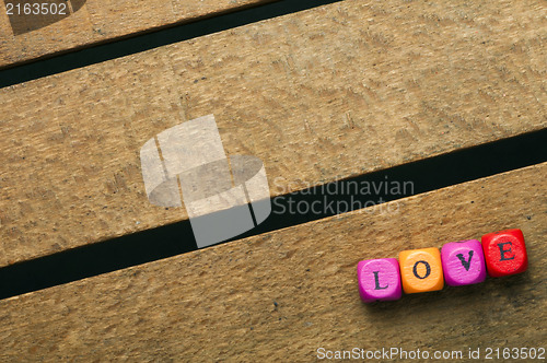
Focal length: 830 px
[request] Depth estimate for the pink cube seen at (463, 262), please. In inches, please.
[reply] About 7.5 inches
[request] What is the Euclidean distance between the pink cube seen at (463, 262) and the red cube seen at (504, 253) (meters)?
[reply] About 0.010 meters
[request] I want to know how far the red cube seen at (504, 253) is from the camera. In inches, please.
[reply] About 7.5 inches
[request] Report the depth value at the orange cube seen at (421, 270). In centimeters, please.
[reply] About 19.1 centimeters
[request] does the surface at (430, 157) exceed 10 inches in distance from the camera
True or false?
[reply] False
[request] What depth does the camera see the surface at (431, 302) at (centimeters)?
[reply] About 19.6 centimeters
